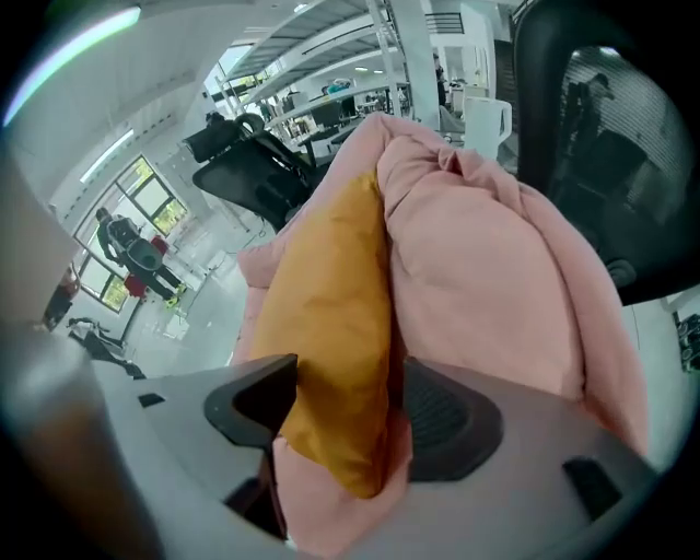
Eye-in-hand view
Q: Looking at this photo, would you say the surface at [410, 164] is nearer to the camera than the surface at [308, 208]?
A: Yes
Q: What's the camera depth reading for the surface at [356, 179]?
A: Roughly 10.7 inches
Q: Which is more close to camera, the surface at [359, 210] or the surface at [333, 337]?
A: The surface at [333, 337]
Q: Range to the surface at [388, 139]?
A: Roughly 10.0 inches
